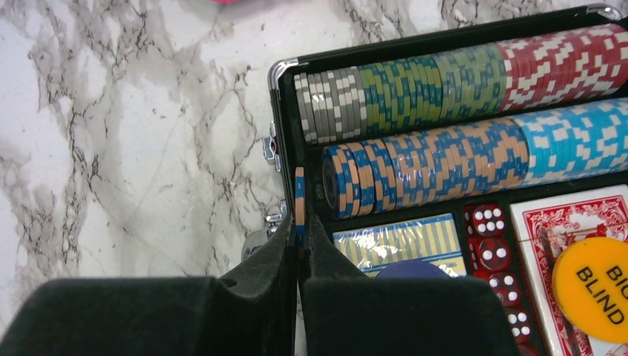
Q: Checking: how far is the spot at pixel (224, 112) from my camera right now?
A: 8.6in
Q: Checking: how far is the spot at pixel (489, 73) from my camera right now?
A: 6.5in
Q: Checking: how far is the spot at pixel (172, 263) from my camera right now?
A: 7.8in
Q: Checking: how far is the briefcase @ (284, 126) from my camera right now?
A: 6.9in
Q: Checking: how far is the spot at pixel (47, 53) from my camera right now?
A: 9.1in
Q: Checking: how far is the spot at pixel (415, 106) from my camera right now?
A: 6.6in
